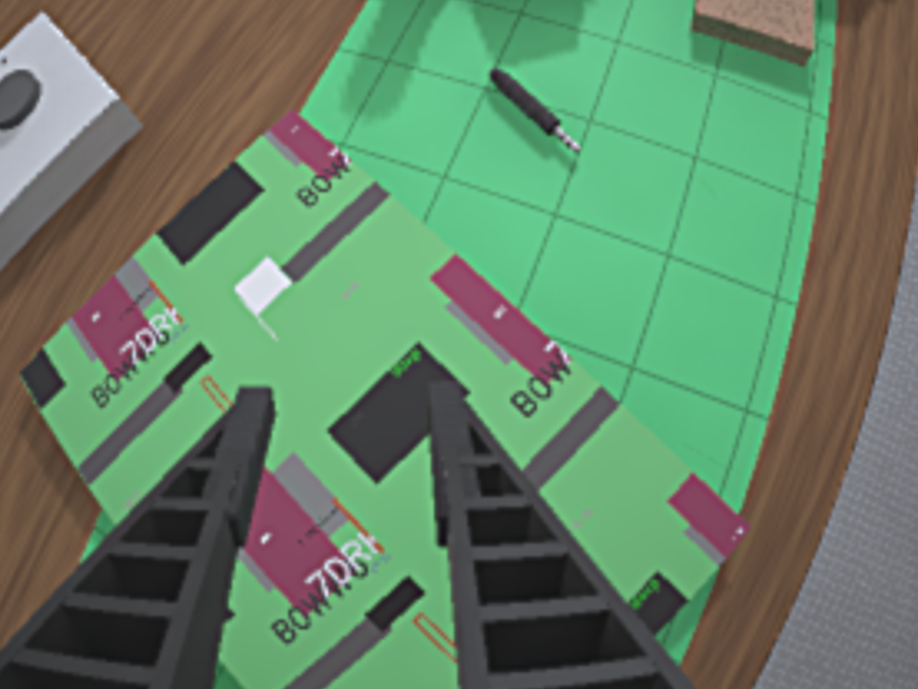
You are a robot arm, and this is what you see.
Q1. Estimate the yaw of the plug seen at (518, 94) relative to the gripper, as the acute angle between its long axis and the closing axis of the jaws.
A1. 54°.

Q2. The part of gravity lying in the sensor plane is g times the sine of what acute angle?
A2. 14°.

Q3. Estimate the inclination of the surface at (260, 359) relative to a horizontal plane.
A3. 0°.

